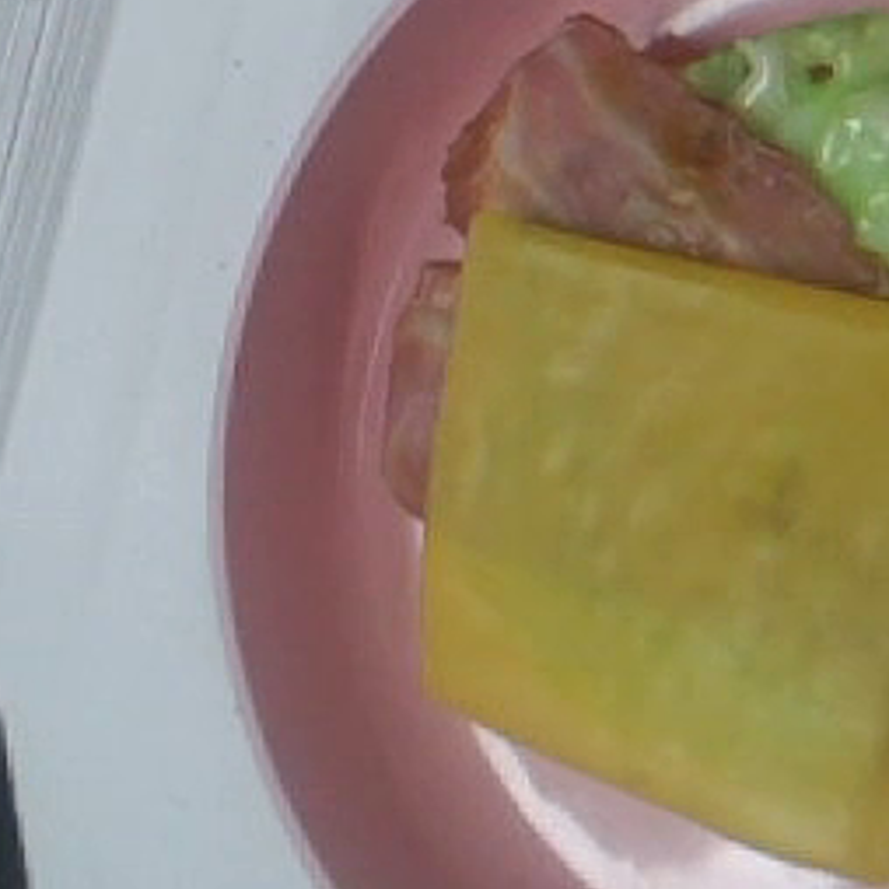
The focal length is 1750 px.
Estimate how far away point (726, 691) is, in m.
0.26
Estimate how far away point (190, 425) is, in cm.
34.1
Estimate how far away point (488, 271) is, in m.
0.28
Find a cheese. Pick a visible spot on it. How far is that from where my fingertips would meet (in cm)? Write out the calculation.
Where the fingertips would meet: at (675, 786), depth: about 12.0 cm
Cheese: at (698, 463), depth: about 26.0 cm
Forward = object depth - fingertip depth = 26.0 - 12.0 = 14.0 cm
Right of the fingertips: about 0.4 cm
Down from the fingertips: about -1.2 cm
Straight-line distance = sqrt(forward^2 + right^2 + down^2) = sqrt(14.0^2 + 0.4^2 + (-1.2)^2) = 14.1 cm
